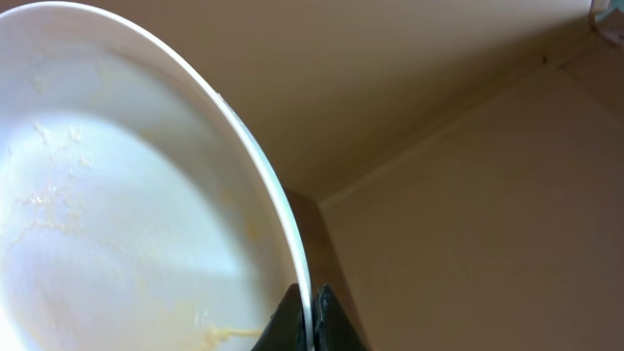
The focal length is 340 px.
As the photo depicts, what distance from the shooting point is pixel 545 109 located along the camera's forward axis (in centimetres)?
69.0

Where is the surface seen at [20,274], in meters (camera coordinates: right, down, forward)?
(-0.123, 0.042, 0.140)

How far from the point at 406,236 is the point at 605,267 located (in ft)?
1.150

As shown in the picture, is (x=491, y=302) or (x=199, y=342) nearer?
(x=199, y=342)

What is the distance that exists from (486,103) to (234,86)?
22.12 inches

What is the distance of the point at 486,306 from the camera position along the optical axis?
25.82 inches

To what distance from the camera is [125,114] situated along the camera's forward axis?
0.386ft

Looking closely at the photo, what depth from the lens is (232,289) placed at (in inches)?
4.58

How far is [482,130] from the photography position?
0.746 meters

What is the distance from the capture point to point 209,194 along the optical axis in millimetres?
115

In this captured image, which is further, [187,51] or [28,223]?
[187,51]

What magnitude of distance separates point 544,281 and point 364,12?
57.3 centimetres

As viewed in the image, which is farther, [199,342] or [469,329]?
[469,329]

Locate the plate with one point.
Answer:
[116,198]

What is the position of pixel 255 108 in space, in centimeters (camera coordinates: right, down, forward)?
(-9.9, -11.8, 59.3)

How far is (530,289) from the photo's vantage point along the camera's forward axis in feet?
2.055

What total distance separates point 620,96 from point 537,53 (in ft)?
0.548

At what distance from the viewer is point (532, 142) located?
0.687 meters
